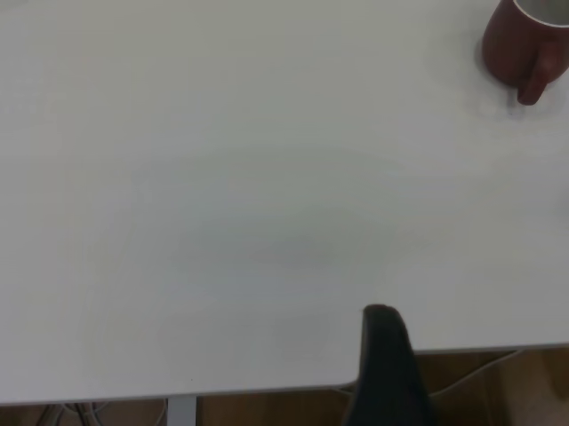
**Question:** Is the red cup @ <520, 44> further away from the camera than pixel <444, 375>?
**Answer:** No.

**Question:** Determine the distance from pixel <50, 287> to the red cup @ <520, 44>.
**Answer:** They're about 49.2 centimeters apart.

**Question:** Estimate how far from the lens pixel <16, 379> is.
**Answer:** Its depth is about 45.4 centimeters.

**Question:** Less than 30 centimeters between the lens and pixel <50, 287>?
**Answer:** No.

